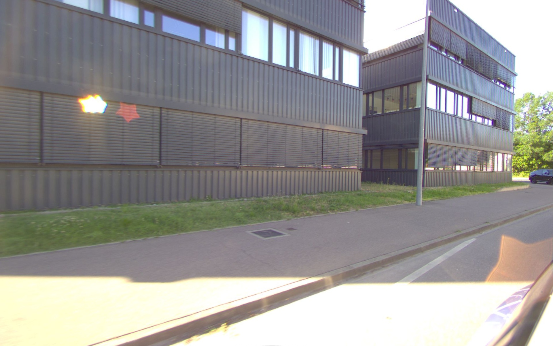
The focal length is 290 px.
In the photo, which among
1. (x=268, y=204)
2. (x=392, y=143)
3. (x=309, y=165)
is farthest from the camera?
(x=392, y=143)

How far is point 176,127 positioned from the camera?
799 centimetres

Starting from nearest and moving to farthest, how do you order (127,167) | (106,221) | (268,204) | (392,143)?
(106,221), (127,167), (268,204), (392,143)

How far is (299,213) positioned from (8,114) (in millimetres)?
6967

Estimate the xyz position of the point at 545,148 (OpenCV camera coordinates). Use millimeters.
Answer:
(43438, -3223, 45468)

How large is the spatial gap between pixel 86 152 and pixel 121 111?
4.19 ft

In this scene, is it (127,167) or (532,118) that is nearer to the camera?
(127,167)

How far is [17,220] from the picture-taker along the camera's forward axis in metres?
5.38

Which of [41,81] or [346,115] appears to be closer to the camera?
[41,81]

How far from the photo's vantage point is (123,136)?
7.18 m

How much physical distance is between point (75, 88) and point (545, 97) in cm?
6544

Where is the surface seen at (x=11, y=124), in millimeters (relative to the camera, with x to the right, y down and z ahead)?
(-5469, -907, 5989)

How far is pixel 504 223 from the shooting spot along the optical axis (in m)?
8.11

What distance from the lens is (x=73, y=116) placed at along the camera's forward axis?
6611 millimetres

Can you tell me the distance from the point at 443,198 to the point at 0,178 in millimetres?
14827

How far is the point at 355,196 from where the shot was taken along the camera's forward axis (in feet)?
35.7

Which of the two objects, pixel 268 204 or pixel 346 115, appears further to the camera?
pixel 346 115

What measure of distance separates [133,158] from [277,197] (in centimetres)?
437

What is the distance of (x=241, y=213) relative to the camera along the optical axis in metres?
7.30

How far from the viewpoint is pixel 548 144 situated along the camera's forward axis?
1817 inches

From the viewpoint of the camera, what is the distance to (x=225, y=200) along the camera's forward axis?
8458 mm

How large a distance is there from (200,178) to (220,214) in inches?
74.8

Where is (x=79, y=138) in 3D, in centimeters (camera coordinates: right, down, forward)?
(-451, -71, 667)
